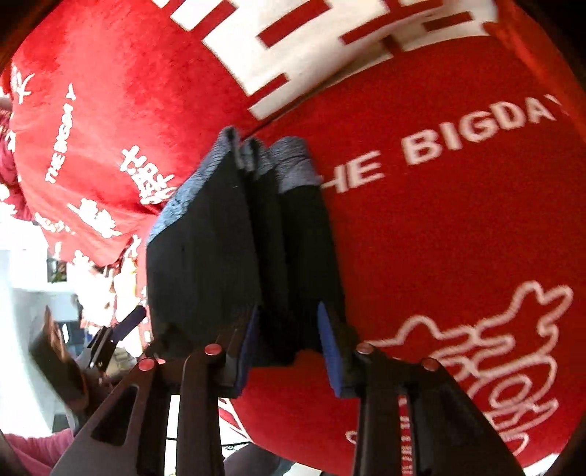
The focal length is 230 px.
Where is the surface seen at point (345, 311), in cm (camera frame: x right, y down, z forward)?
(4.4, 4.7, 16.3)

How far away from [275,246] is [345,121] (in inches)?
5.32

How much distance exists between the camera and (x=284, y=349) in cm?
14.1

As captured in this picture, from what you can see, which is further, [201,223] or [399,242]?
[201,223]

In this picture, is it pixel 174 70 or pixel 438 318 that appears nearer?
pixel 438 318

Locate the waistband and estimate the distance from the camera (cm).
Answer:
(293, 164), 17.0 cm

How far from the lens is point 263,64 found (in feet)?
0.546

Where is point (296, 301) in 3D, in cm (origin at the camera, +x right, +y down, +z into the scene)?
(0.6, 3.5, 14.8)

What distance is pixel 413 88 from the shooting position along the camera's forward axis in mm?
137

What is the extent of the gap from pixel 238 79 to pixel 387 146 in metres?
0.163

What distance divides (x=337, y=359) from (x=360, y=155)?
0.514ft

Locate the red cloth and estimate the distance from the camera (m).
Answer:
[457,238], 0.117 m

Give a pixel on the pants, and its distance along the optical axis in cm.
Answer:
(205,256), 18.3 cm

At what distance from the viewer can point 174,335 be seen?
0.197 m

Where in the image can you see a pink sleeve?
[25,450]

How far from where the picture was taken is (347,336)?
88mm

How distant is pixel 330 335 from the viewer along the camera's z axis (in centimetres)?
9.1

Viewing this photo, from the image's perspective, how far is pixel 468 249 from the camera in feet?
0.364

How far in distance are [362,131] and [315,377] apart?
219mm

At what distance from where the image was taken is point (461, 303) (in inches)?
4.36
